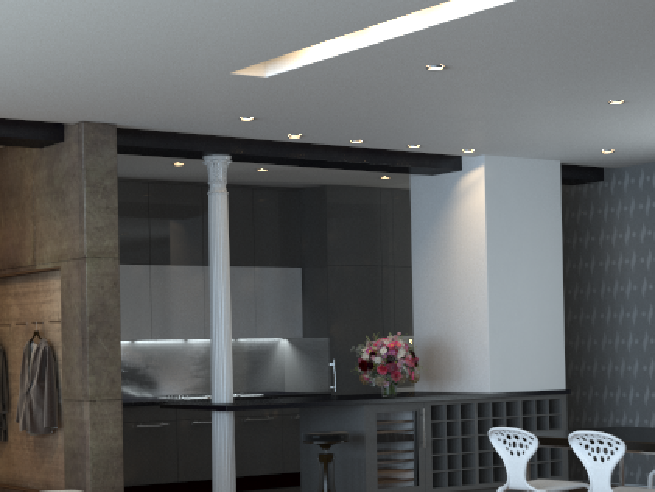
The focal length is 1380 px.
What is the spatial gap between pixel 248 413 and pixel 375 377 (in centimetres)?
193

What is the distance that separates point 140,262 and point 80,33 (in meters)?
6.05

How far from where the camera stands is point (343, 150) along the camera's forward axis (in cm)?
1152

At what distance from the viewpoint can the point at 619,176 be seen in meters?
13.3

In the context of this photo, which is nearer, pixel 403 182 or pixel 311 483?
pixel 311 483

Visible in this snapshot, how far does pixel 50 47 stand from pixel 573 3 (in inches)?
107

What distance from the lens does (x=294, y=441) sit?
1342 cm

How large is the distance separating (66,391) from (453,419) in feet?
11.7

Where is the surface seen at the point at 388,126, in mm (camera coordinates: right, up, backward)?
(447, 882, -10422)

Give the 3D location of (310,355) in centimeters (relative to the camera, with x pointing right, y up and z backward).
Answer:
(-18, -112, -1402)

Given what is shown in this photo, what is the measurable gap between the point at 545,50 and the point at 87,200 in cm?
352

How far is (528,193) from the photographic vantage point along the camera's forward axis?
12.4m

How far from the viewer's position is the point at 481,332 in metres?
12.0

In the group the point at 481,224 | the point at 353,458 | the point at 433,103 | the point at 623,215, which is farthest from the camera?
the point at 623,215

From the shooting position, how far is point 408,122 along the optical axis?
33.6ft

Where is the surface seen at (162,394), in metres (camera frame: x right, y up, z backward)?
(-1.63, -1.46, -13.46)

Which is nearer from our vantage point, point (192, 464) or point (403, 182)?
point (192, 464)

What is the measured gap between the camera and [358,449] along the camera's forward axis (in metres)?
11.2

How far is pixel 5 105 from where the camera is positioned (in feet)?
29.7

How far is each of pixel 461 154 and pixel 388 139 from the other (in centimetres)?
122

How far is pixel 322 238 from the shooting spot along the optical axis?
45.6 feet

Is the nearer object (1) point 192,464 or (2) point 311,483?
(2) point 311,483

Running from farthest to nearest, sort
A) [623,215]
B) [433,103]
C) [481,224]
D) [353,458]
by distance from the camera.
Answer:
[623,215] → [481,224] → [353,458] → [433,103]
